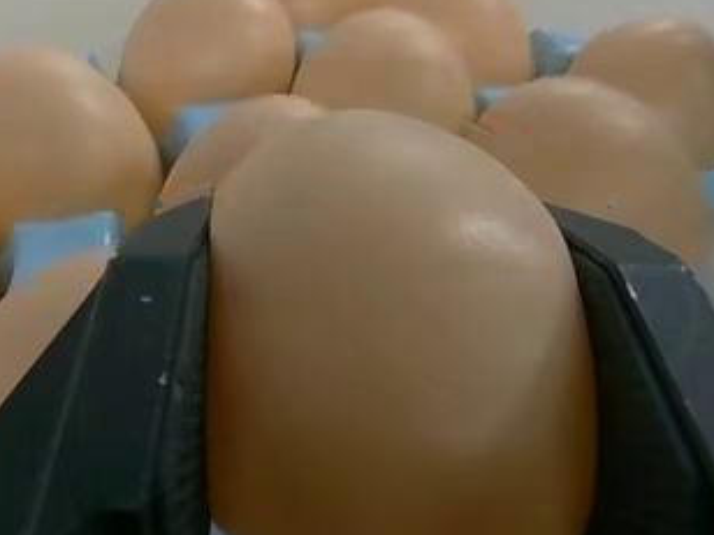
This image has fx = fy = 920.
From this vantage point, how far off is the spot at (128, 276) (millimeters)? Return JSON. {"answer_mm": 79}
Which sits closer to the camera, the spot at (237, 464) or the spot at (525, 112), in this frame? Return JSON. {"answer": "spot at (237, 464)"}
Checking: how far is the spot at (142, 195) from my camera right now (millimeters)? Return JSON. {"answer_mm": 176}
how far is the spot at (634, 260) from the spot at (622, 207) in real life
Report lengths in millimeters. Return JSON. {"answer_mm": 86}
